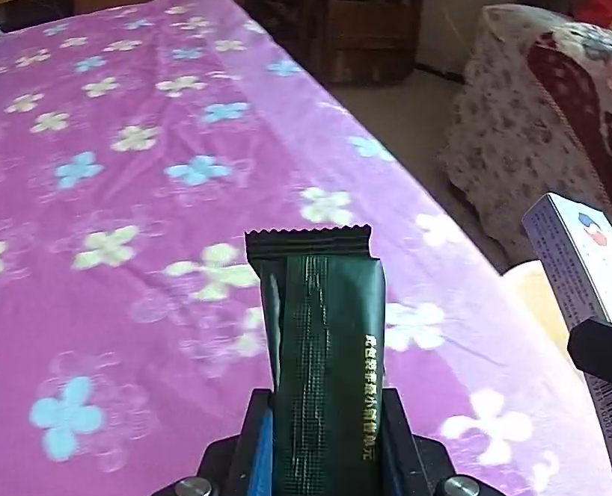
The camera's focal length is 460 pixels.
Of the point at x=437, y=62 and the dark green wrapper at x=320, y=361, the camera is closer to the dark green wrapper at x=320, y=361.
From the camera's viewpoint, the closer of the point at x=390, y=131 and the point at x=444, y=355 is the point at x=444, y=355.
From where the picture was taken, the point at x=67, y=217 is about 27.7 cm away.
The point at x=586, y=146 is at a depth of 65.1 cm.
Relative to the camera, the point at x=84, y=214 sits at a depth of 28.1 cm.
The point at x=323, y=259 is at a depth of 12.4 cm.
